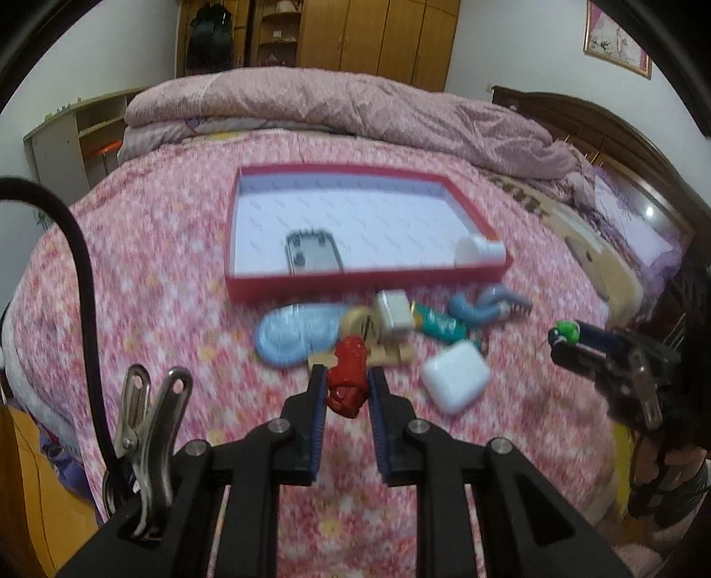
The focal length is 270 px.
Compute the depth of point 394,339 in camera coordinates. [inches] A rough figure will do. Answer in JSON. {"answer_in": 8}
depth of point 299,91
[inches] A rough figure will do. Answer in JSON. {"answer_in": 24}
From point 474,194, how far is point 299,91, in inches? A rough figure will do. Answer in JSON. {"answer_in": 23}
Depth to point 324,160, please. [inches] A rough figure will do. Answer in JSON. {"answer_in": 16}
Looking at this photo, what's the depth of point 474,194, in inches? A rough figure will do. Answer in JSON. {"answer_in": 15}
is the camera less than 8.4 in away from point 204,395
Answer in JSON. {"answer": true}
